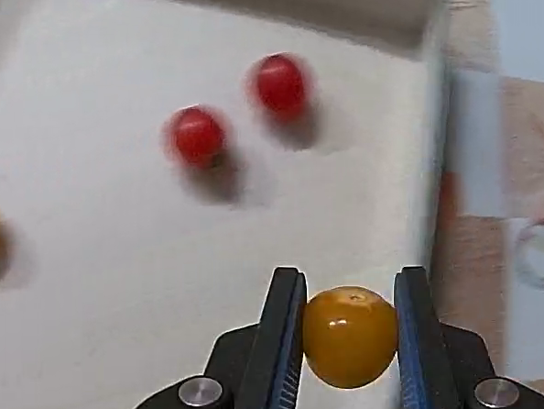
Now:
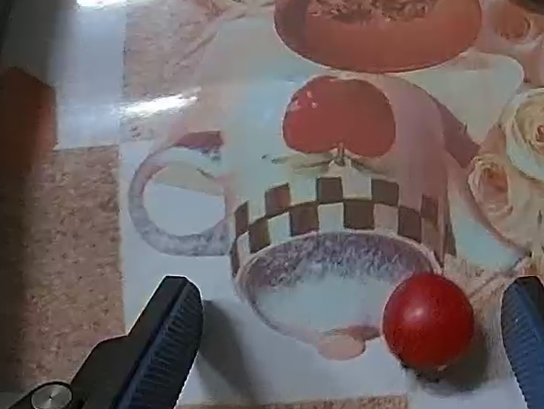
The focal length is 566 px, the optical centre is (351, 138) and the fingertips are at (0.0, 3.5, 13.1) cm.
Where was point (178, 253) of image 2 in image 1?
[540, 287]
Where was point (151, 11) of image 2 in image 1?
[516, 135]
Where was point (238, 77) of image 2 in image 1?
out of view
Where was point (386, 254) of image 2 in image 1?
out of view
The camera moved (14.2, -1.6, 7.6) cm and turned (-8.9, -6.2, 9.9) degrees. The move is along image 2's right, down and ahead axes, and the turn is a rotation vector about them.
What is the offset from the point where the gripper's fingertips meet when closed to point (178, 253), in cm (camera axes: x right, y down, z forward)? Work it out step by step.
Match in image 1: (540, 287)
Lens distortion: noticeable, but triangulation still works here
With the camera's turn undone = (540, 287) rotated by (8.9, 6.2, -9.9) degrees = (621, 161)
Disparity in x = 621 - 178 = 443 px
Pixels from centre = 621 - 351 = 270 px
Depth = (focal length × move right - pixels from centre × move ahead) / disparity = (566 × 14.2 - 270 × 7.6) / 443 = (8037.2 - 2052) / 443 = 5985.2 / 443 = 13.5 cm
Right of the camera ≈ -4.3 cm
Down from the camera ≈ 2.9 cm
From the fingertips = (right, down, depth) - fingertips = (-4.3, 2.9, 13.5) - (0.0, 3.5, 13.1) = (-4.3, -0.6, 0.4) cm
If I closed now, would that point be between the fingertips? maybe
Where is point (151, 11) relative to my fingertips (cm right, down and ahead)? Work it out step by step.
Match in image 1: (516, 135)
Lens distortion: noticeable, but triangulation still works here
With the camera's turn undone = (516, 135) rotated by (8.9, 6.2, -9.9) degrees = (577, 9)
Disparity in x = 577 - 151 = 426 px
Pixels from centre = 577 - 351 = 226 px
Depth = (focal length × move right - pixels from centre × move ahead) / disparity = (566 × 14.2 - 226 × 7.6) / 426 = (8037.2 - 1717.6) / 426 = 6319.6 / 426 = 14.8 cm
Right of the camera ≈ -5.6 cm
Down from the camera ≈ -3.5 cm
From the fingertips = (right, down, depth) - fingertips = (-5.6, -3.5, 14.8) - (0.0, 3.5, 13.1) = (-5.6, -7.0, 1.7) cm
If I closed now, would that point be between the fingertips? no
